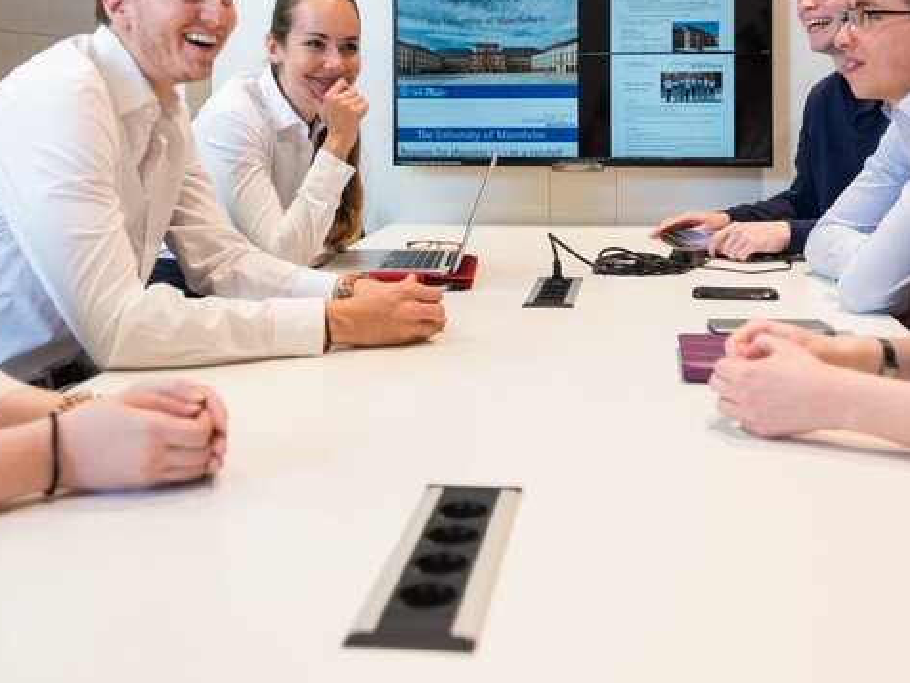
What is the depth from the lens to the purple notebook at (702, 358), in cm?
177.5
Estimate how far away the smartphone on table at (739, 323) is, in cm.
207.0
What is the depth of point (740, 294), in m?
2.547
